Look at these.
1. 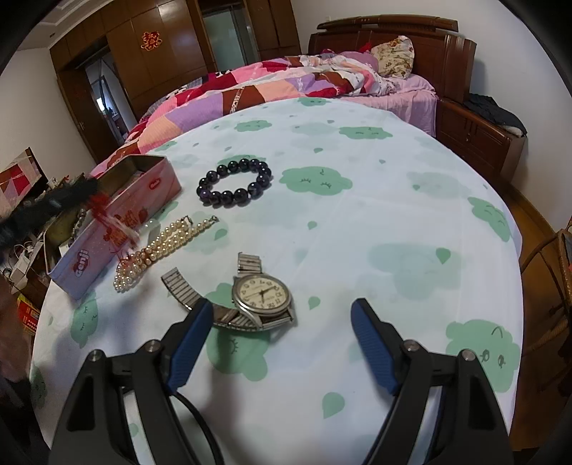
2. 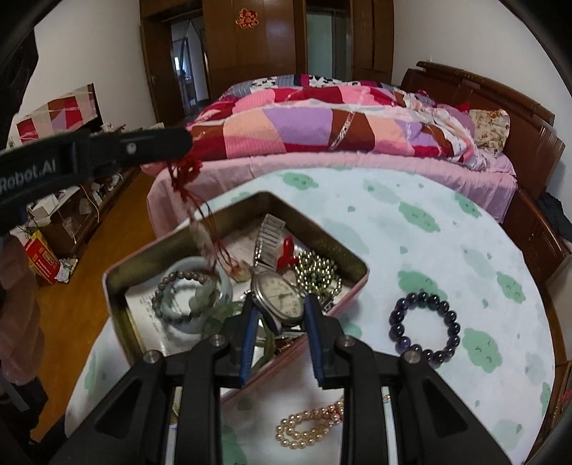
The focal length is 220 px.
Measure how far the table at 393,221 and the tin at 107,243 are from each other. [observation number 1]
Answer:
about 272 millimetres
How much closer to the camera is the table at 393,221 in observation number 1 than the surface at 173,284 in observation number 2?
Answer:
51 millimetres
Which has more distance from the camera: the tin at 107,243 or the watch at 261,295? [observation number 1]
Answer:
the tin
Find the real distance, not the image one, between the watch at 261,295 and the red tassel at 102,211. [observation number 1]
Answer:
about 133 millimetres
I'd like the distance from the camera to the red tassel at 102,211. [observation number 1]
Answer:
about 123 millimetres
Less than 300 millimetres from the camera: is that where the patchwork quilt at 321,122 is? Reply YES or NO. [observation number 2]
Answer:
NO
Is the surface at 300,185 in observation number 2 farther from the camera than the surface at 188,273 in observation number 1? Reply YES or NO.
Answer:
YES
